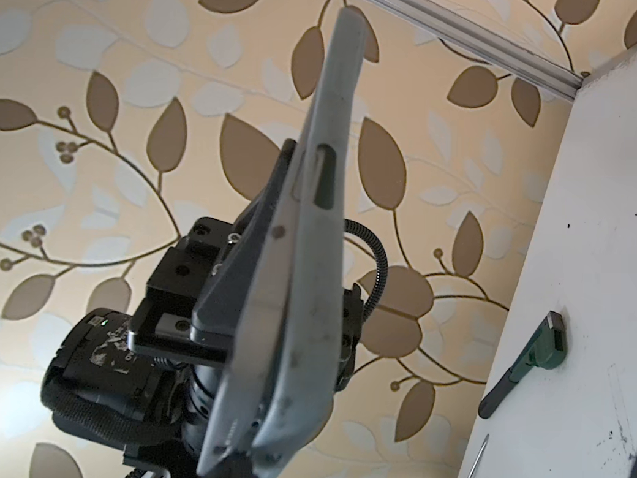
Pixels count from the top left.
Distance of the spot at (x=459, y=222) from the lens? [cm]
About 70.9 cm.
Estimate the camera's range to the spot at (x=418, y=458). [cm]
Depth: 72.1 cm.
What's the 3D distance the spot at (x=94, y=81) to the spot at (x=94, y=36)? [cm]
That's roughly 6.4 cm.
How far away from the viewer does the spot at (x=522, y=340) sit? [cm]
The camera is 54.6 cm from the spot at (x=522, y=340).
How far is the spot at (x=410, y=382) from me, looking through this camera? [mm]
Looks like 721 mm.
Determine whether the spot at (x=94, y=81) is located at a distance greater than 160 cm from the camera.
No
